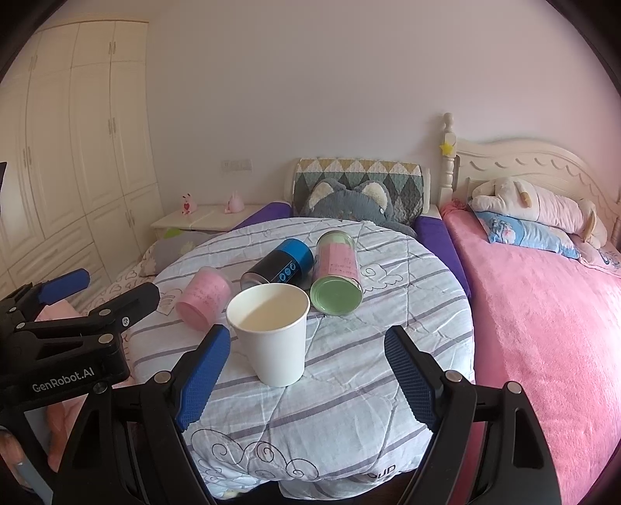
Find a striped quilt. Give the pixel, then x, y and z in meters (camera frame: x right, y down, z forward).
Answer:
(349,388), at (0.043, 0.119, 0.209)

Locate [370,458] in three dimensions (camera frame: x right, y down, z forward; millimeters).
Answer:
(55, 164, 151)

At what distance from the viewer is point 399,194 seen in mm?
1031

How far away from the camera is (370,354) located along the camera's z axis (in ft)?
0.80

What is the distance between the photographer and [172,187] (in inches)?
69.43

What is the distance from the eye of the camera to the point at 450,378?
68 millimetres

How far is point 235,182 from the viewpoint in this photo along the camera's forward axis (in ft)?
5.08

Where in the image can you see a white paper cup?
[271,330]

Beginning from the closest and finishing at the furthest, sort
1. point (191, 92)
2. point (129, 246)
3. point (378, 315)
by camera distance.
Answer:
point (378, 315) → point (191, 92) → point (129, 246)

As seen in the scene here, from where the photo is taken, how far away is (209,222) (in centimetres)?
139.5

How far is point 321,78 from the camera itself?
102.1 cm

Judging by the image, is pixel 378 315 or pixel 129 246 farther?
pixel 129 246

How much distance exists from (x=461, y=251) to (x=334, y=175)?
702 mm

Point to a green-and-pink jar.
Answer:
[337,277]

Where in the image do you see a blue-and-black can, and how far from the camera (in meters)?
[279, 265], 0.320 meters

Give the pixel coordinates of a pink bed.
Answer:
[543, 310]

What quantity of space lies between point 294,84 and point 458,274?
1283 millimetres

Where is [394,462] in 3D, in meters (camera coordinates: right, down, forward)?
(0.079, 0.174, 0.148)

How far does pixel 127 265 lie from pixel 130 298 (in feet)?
6.80

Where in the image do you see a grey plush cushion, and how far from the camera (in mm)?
(349,201), 1008 mm

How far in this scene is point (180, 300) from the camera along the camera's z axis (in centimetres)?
26.9

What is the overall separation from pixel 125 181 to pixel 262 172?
121.4 centimetres
